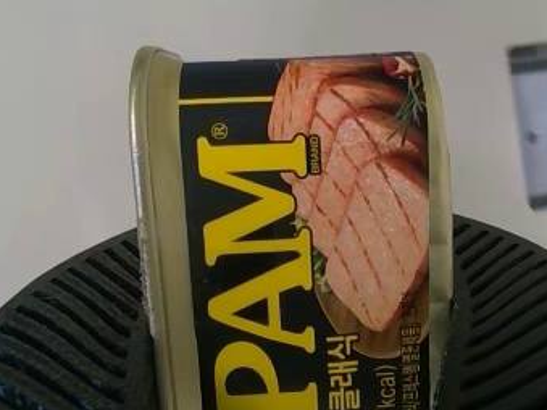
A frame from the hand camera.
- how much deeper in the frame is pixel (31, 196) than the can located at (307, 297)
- 0.118 m.
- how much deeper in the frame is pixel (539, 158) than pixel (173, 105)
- 0.135 m.
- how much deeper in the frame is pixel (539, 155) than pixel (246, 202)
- 0.135 m.
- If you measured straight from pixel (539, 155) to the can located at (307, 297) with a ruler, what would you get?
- 0.167 m.
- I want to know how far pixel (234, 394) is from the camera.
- 0.095 m.
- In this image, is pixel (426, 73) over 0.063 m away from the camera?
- Yes.
